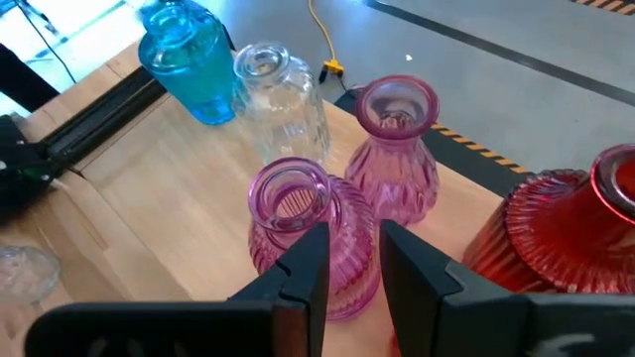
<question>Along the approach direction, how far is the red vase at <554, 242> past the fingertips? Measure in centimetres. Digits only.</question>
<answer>1.0</answer>
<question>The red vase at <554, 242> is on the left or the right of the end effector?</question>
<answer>right</answer>
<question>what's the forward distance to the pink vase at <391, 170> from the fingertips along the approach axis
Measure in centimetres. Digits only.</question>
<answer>6.6</answer>
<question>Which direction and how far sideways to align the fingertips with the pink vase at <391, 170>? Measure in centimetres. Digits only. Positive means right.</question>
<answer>+2.6</answer>
